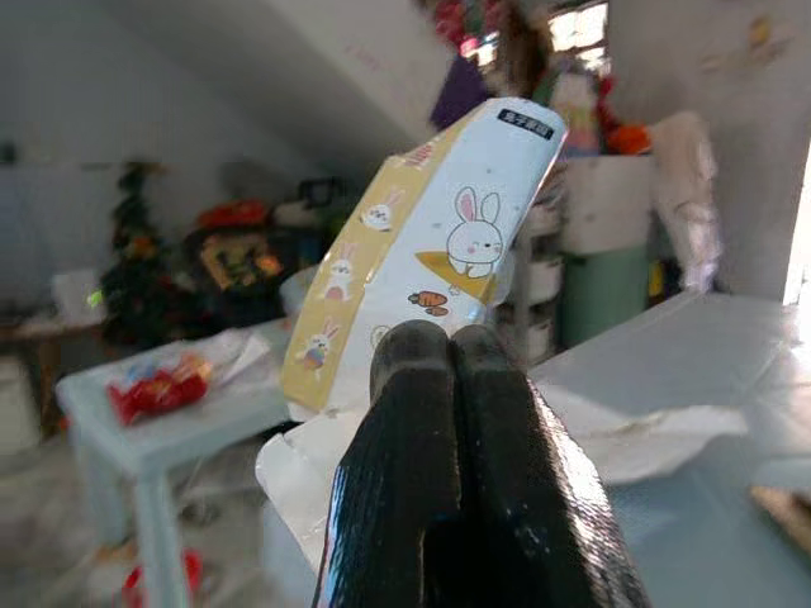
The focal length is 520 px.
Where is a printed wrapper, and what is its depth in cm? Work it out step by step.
Pixel: (418, 252)
Edge pixels: (346, 409), (488, 102)
Span in the image = sqrt((488 - 346)^2 + (409 - 102)^2) = 338 px
Actual span ≈ 10.1 cm
Distance from the camera = focal length * actual span / span in the image = 520 * 10.1 / 338 = 15.5 cm
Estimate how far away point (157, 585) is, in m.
0.933
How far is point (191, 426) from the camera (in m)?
0.951
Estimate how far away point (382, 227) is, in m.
0.152
